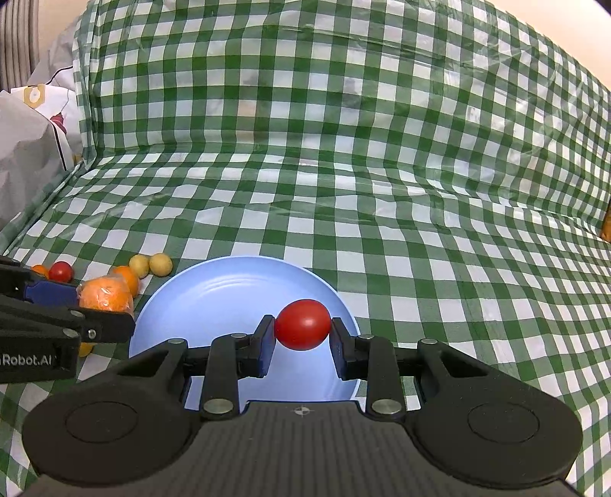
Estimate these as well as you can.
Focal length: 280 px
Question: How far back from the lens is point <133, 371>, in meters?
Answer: Its depth is about 0.069 meters.

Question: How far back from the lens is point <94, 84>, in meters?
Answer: Its depth is about 0.387 meters.

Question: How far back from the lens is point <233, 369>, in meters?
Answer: Its depth is about 0.074 meters.

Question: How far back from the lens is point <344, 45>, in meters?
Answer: Its depth is about 0.393 meters.

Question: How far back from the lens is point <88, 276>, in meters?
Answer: Its depth is about 0.274 meters.

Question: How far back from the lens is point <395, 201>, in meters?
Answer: Its depth is about 0.422 meters.

